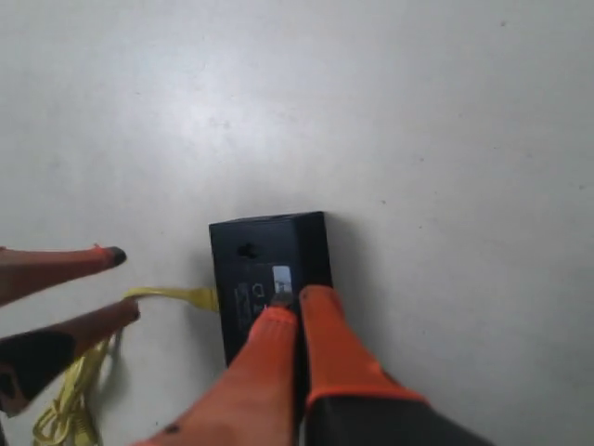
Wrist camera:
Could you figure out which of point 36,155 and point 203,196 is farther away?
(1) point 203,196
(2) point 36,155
(2) point 36,155
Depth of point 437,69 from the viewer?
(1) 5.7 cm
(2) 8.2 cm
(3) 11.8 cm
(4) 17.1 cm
(4) 17.1 cm
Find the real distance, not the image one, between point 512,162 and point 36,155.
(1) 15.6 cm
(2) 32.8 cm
(2) 32.8 cm
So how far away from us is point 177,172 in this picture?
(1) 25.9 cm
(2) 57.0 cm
(1) 25.9 cm
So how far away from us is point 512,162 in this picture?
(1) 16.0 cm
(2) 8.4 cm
(1) 16.0 cm
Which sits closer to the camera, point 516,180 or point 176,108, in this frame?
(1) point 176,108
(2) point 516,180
(2) point 516,180
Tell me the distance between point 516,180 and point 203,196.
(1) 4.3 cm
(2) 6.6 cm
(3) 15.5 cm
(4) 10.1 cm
(3) 15.5 cm
